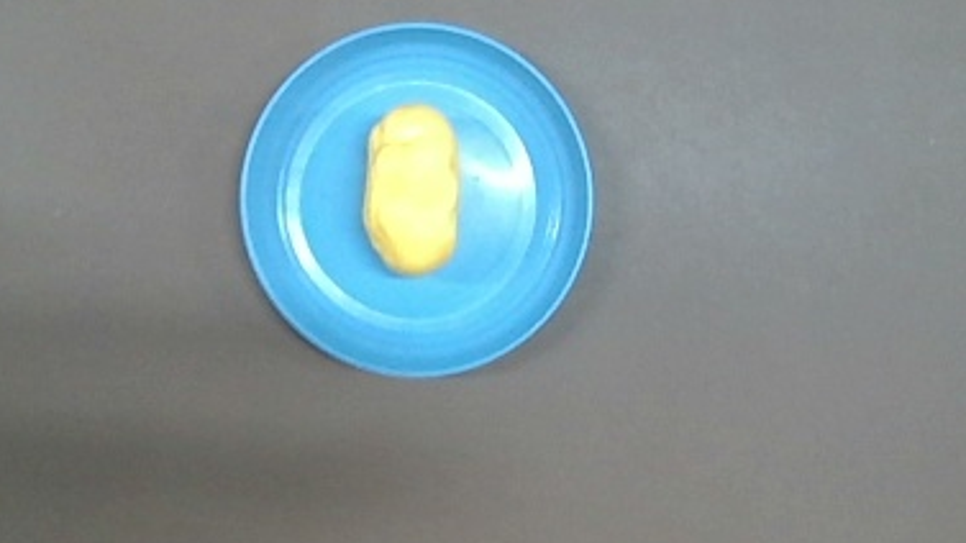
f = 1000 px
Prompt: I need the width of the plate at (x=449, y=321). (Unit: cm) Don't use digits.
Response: Nineteen centimetres.

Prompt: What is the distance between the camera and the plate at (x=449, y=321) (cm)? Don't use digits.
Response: Fifty-seven centimetres.

